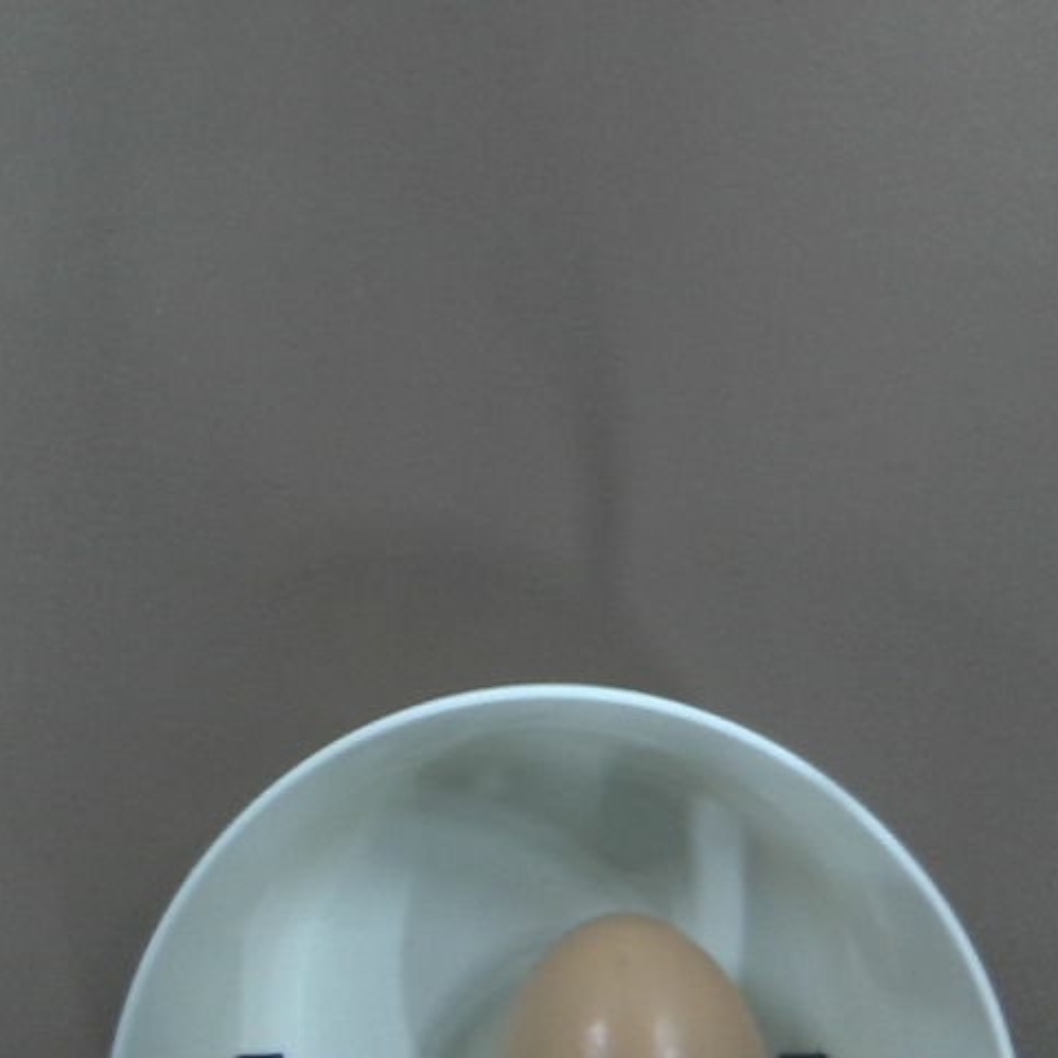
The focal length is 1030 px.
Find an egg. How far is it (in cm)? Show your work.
Pixel: (624, 990)
Endpoints: (521, 986), (735, 986)
Span in pixels = 735 - 521 = 214 px
Physical span ≈ 3.1 cm
Distance from the camera = focal length * physical span / span in pixels = 1030 * 3.1 / 214 = 14.9 cm
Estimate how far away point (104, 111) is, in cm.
19.4
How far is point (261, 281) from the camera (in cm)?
19.0
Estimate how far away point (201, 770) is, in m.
0.184
